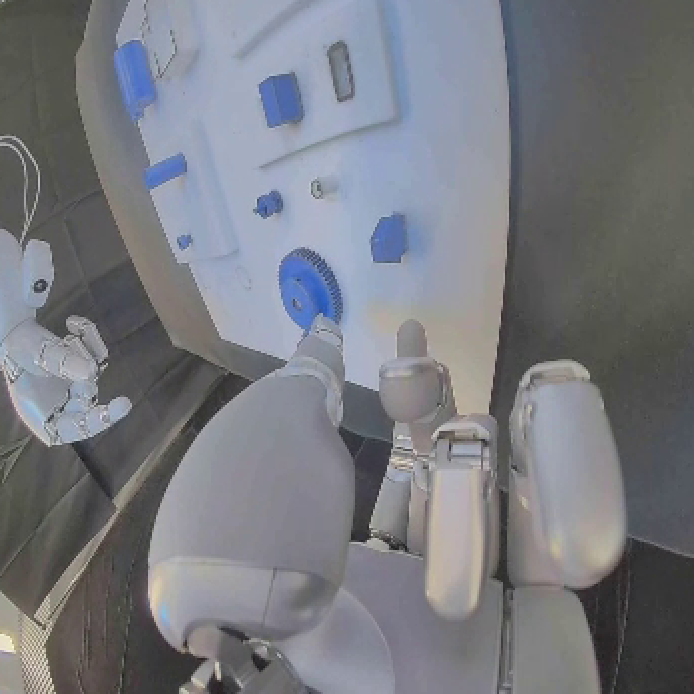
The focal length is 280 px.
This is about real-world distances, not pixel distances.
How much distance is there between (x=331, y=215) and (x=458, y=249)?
0.085 meters

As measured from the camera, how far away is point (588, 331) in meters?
0.113

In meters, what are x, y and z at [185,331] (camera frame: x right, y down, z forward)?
(-0.357, -0.035, 0.545)

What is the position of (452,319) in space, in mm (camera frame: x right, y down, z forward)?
(66, -15, 163)

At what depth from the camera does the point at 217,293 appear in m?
0.343

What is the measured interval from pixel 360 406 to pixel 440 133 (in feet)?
0.687

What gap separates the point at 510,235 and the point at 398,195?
6.2 centimetres

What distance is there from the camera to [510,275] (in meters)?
0.130

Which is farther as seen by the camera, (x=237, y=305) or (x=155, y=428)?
(x=155, y=428)

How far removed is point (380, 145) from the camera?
0.133 metres

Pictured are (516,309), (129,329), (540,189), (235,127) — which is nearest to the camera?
(540,189)

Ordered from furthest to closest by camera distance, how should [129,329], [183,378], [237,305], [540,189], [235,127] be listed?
[183,378] → [129,329] → [237,305] → [235,127] → [540,189]

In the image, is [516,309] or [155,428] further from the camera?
[155,428]

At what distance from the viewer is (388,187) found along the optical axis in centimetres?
14.4

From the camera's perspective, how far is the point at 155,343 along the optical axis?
3.494ft

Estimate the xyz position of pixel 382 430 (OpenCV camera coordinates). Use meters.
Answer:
(0.036, 0.068, 0.270)

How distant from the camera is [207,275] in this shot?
33.5 centimetres

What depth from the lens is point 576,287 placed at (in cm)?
10.9

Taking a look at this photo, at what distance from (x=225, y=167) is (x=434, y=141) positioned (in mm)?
178

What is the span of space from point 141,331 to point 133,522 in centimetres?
63.8

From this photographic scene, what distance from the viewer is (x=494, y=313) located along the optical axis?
14.2 centimetres

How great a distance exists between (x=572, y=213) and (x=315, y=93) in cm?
13.8

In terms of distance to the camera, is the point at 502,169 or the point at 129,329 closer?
the point at 502,169
